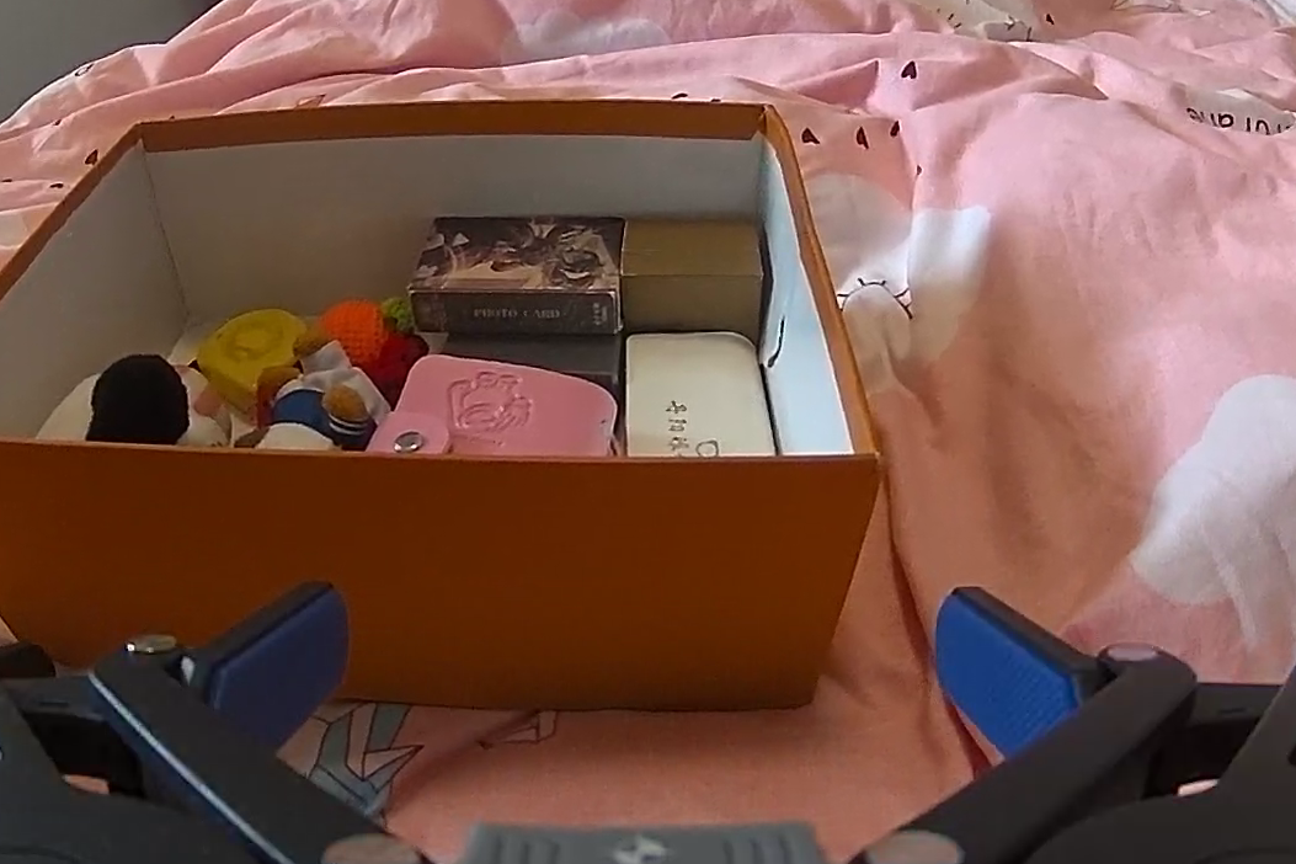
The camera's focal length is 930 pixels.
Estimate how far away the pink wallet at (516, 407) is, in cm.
32.4
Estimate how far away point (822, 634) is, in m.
0.26
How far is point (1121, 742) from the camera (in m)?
0.07
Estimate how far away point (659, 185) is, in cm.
39.9
